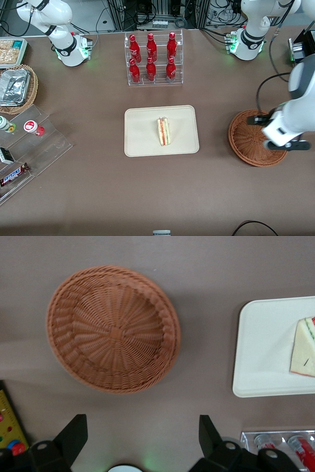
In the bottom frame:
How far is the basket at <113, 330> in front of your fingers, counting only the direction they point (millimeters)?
303 mm

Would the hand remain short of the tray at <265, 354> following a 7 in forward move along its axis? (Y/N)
Y

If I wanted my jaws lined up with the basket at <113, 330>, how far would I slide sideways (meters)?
left: 0.092 m

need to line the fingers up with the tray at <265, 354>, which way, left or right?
right

